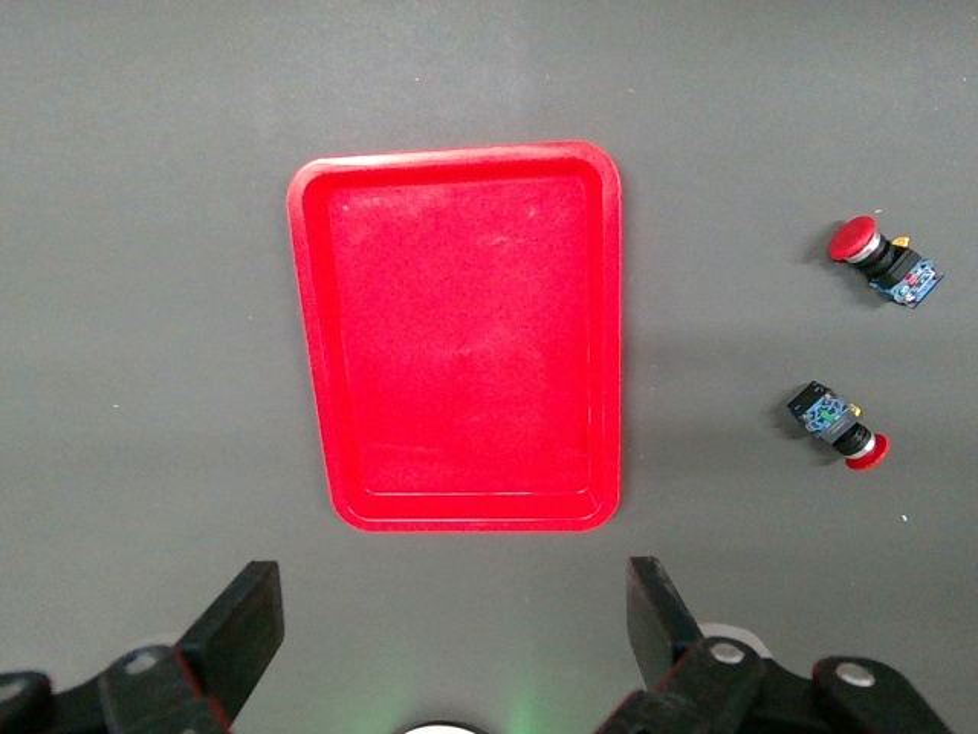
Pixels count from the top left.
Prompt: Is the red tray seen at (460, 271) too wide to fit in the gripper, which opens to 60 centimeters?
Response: no

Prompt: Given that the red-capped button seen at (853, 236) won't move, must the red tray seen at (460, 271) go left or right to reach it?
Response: right

